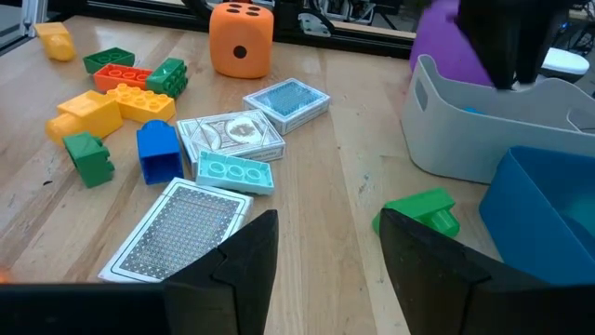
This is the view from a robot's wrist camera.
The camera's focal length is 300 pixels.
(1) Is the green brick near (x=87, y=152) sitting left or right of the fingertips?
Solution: left
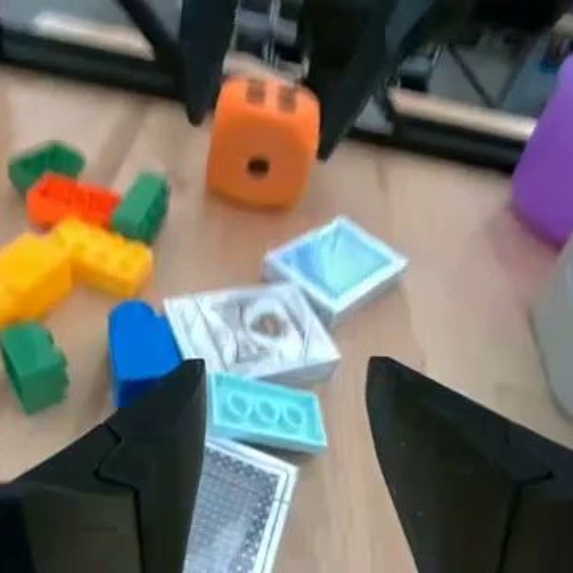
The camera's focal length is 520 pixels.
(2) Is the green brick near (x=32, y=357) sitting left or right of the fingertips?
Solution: left
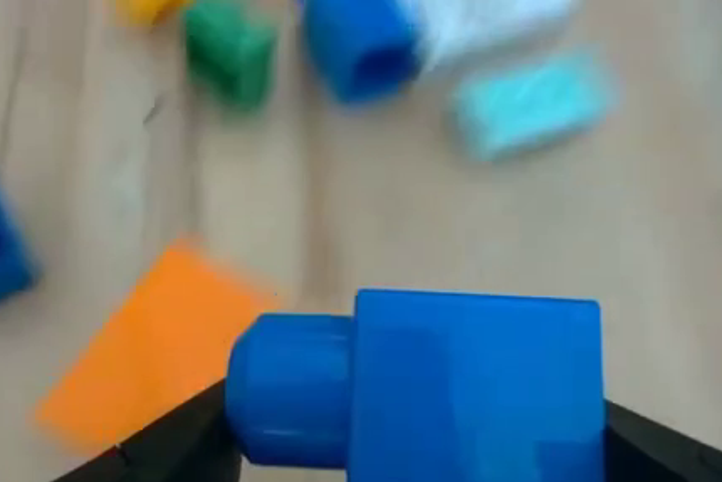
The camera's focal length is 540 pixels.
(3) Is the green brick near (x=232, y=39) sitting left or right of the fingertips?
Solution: left
